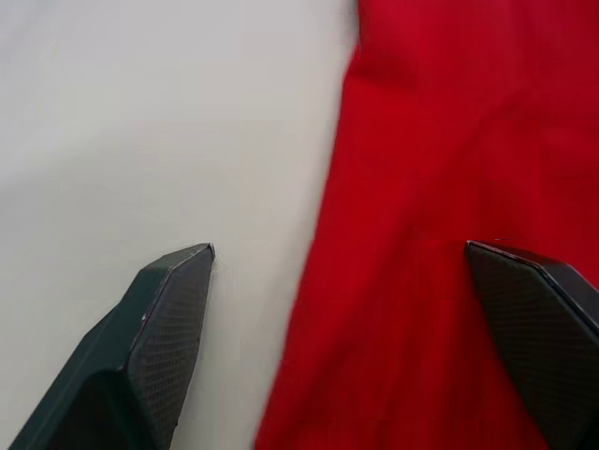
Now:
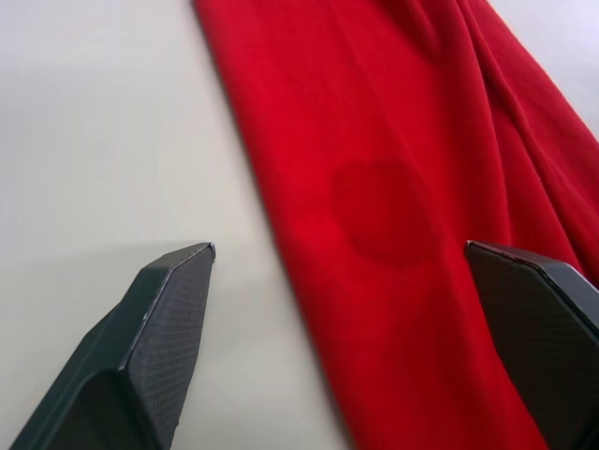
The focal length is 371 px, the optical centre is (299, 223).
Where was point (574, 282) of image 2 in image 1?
on the gripper
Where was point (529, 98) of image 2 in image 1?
out of view
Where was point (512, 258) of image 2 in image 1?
on the gripper
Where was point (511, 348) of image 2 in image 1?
on the gripper
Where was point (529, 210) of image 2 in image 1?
out of view
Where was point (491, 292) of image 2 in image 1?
on the gripper
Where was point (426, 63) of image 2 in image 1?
out of view
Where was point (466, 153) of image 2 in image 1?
out of view
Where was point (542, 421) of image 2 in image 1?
on the gripper
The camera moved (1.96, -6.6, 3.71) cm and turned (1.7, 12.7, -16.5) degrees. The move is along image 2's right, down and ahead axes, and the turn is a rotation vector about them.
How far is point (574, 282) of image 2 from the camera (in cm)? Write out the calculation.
Match in image 1: it moves with the camera, so can't triangulate
Depth ≈ 6.6 cm
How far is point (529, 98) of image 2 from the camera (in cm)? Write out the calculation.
Match in image 1: out of view, so can't triangulate
Depth ≈ 15.7 cm
